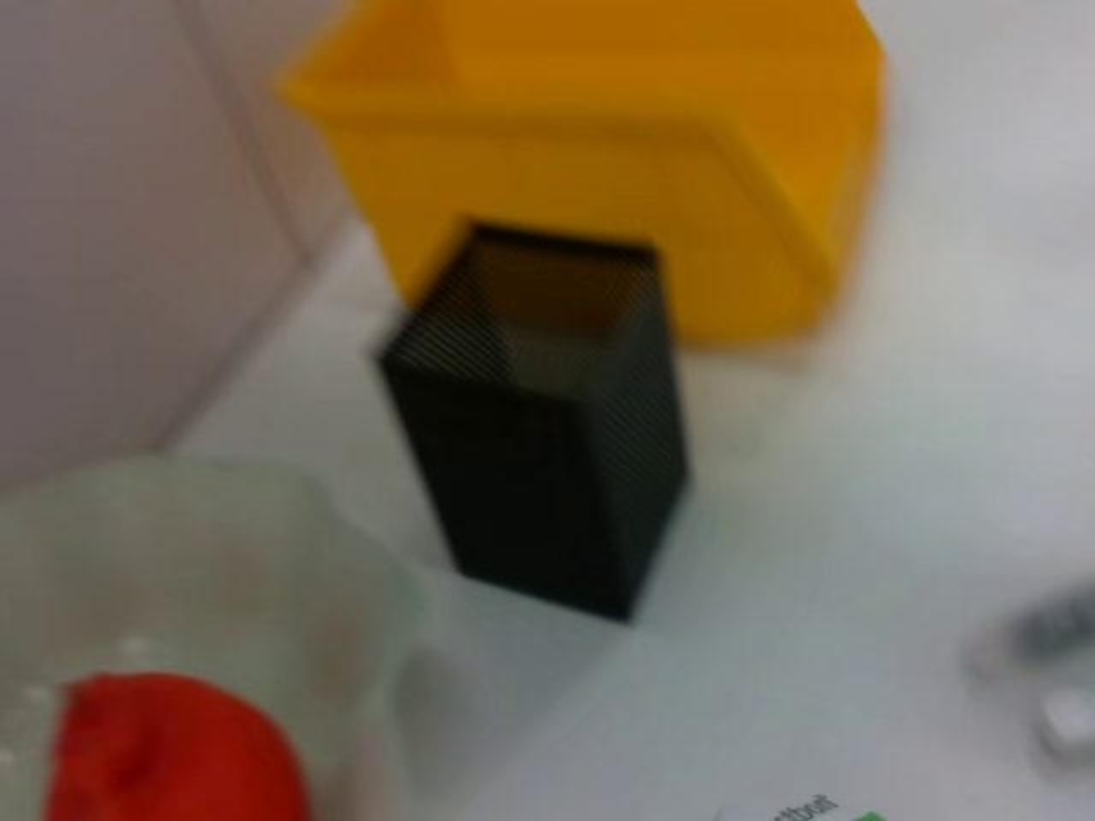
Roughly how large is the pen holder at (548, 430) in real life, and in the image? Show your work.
True size ≈ 12.8 cm
Edge pixels: (509, 588), (558, 234)
Size in pixels = √((558 - 509)² + (588 - 234)²) = 357 px
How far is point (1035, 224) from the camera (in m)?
0.441
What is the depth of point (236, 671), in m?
0.367
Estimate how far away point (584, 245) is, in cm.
32.5
